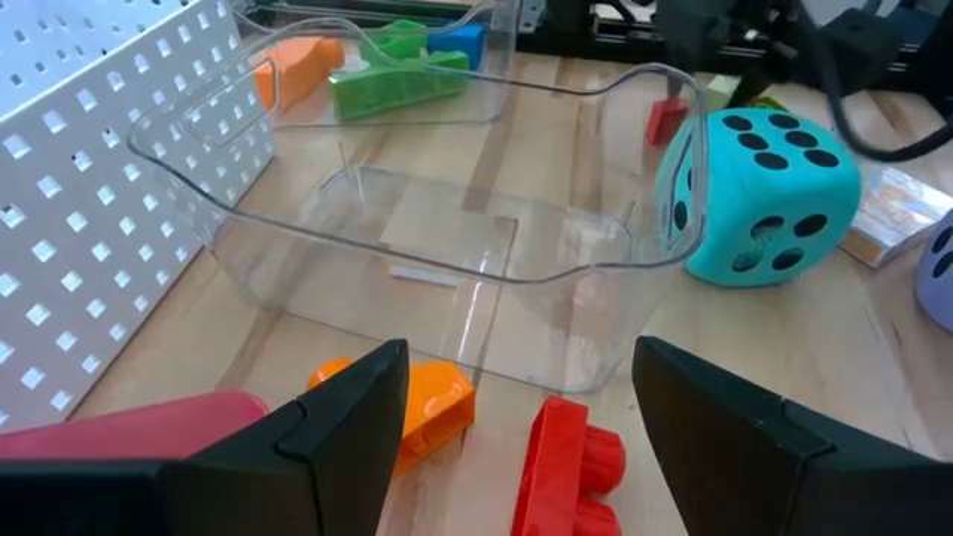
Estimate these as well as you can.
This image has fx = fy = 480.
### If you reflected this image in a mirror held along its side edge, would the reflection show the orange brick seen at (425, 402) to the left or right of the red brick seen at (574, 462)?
Right.

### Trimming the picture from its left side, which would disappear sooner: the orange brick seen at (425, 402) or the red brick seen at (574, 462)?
The orange brick.

